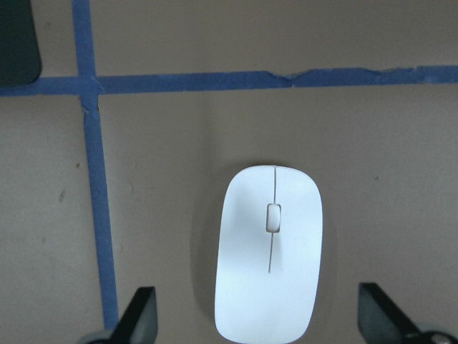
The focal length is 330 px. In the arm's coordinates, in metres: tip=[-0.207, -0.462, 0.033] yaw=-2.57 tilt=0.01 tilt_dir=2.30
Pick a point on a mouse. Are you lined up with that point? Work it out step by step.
Mouse: pixel (270, 229)
Where the gripper would land: (251, 268)
Error right in the image ≈ 0.011 m
Error up in the image ≈ 0.023 m
Image right, in the arm's axes = (cos(yaw), sin(yaw)) = (cos(-2.57), sin(-2.57)) = (-0.841, -0.541)
Image up, in the arm's axes = (-sin(yaw), cos(yaw)) = (0.541, -0.841)
Move = error right × image right + error up × image up = 0.011 × (-0.841, -0.541) + 0.023 × (0.541, -0.841) = (0.003, -0.025) m
New position = tip + move = (-0.207, -0.462) + (0.003, -0.025) = (-0.204, -0.487) m
Distance to move = √(0.003² + (-0.025)²) = 0.025 m
Lined up (within 0.02 m)? 0.025 ≥ 0.02, so no
